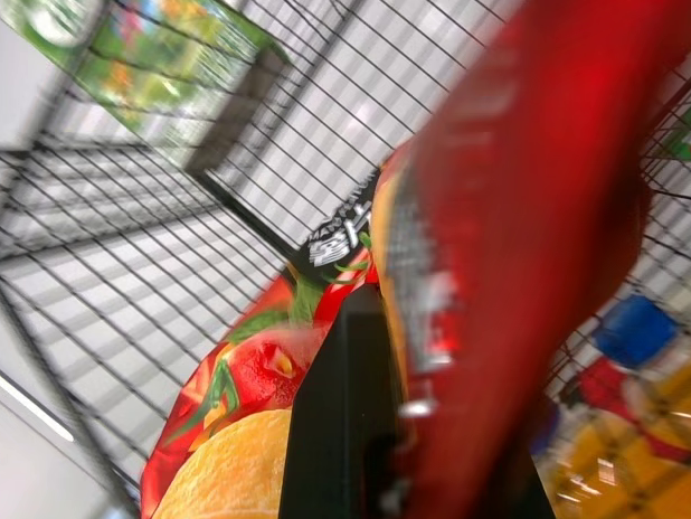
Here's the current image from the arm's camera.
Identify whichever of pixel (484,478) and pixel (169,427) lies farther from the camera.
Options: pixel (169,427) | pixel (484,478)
pixel (169,427)
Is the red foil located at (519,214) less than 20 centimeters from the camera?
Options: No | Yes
Yes
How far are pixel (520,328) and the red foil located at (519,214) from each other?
2.1 centimeters
